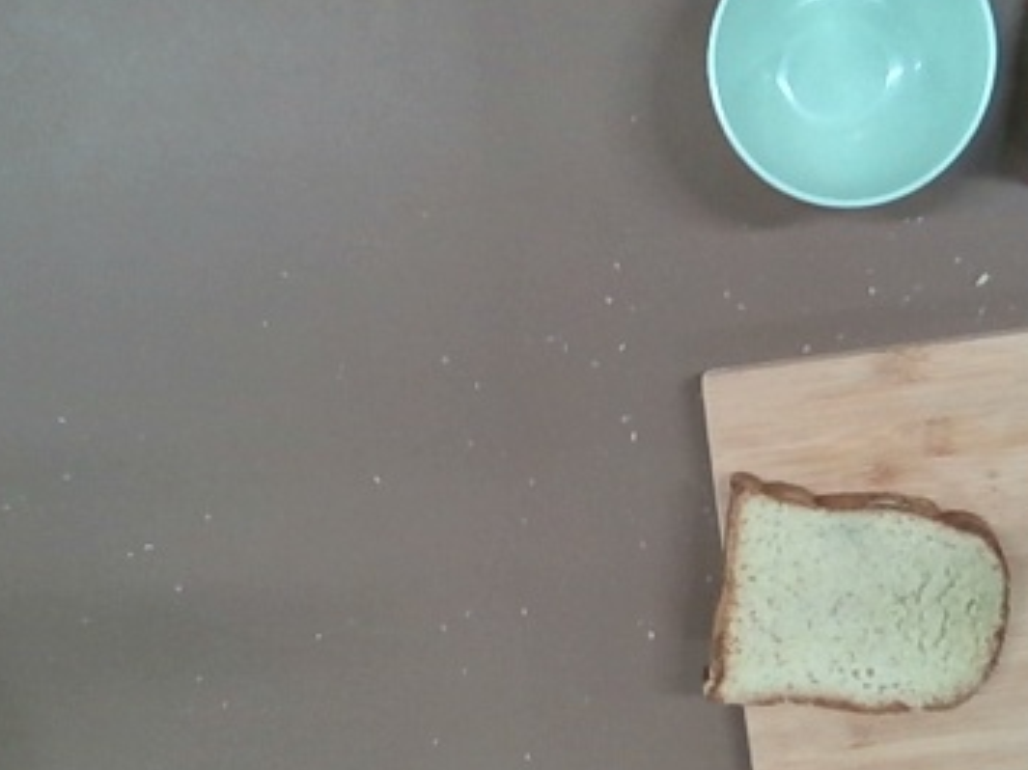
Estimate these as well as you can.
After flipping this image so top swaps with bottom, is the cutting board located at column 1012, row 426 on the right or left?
right
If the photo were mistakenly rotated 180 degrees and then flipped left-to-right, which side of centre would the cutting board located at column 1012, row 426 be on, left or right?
right
